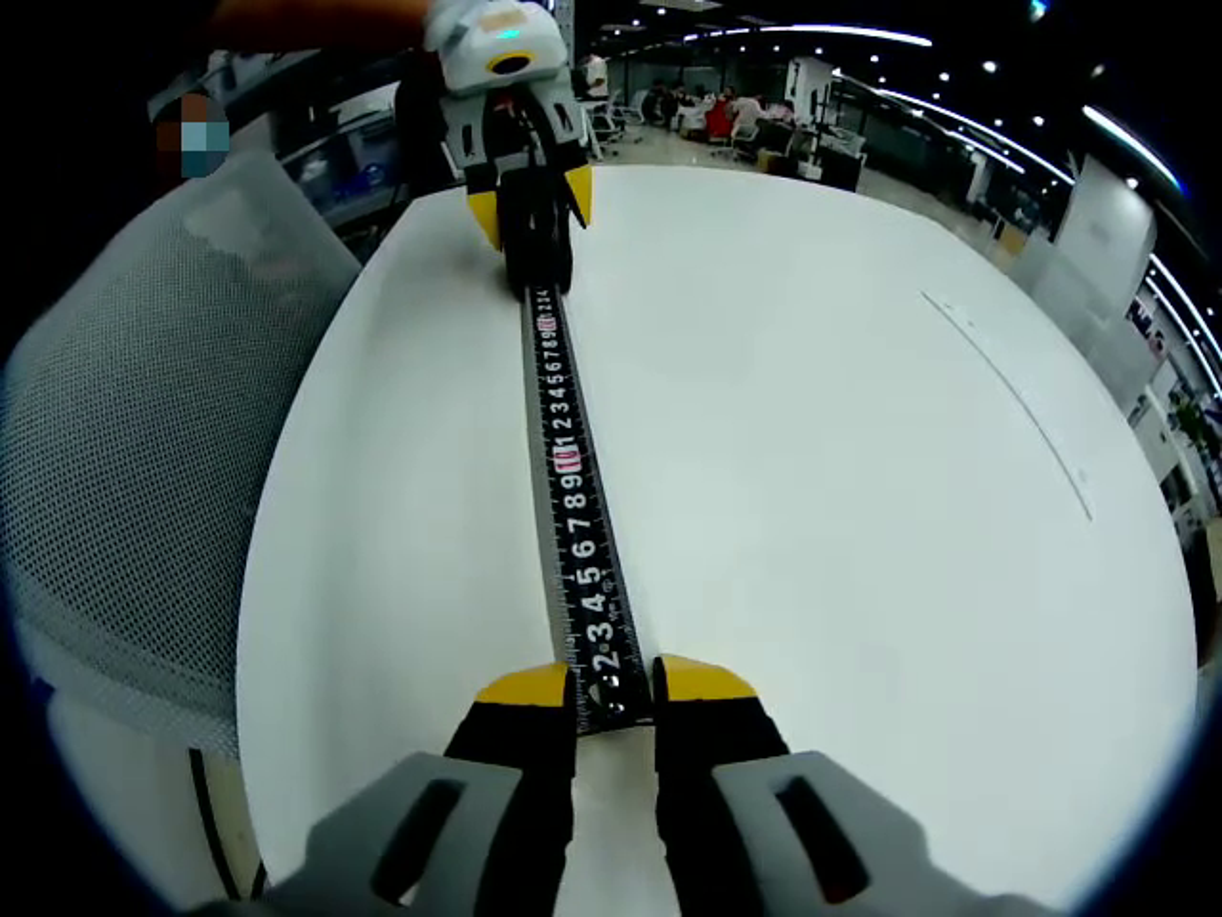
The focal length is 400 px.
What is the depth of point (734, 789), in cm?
5.1
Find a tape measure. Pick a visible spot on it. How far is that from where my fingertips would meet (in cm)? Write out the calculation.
Where the fingertips would meet: at (629, 657), depth ~ 12.5 cm
Tape measure: at (587, 597), depth ~ 13.0 cm
Forward = object depth - fingertip depth = 13.0 - 12.5 = 0.5 cm
Right of the fingertips ~ -1.4 cm
Down from the fingertips ~ -2.0 cm
Straight-line distance = sqrt(forward**2 + right**2 + down**2) = sqrt(0.5**2 + (-1.4)**2 + (-2.0)**2) = 2.5 cm
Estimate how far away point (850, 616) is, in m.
0.138
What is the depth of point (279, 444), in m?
0.185
